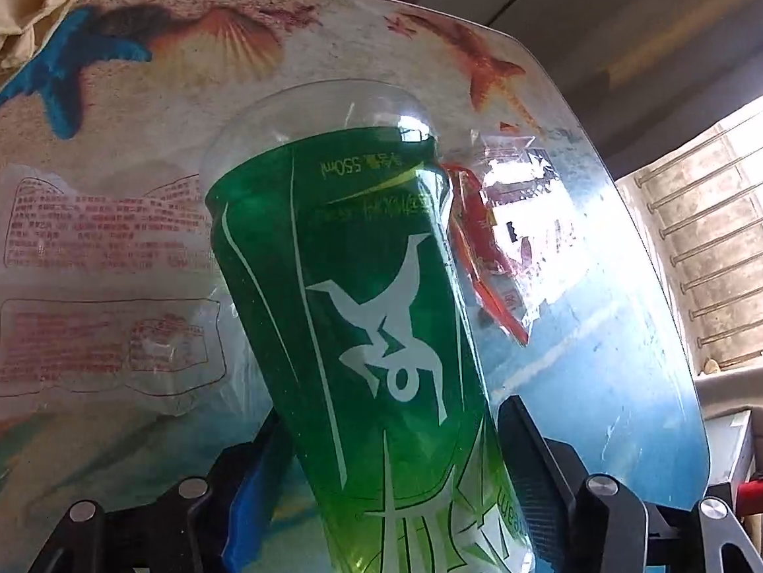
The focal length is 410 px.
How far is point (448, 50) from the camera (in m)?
0.308
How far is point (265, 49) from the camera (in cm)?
20.7
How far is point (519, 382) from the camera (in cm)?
22.6
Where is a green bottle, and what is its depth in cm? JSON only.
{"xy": [327, 198], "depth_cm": 8.9}
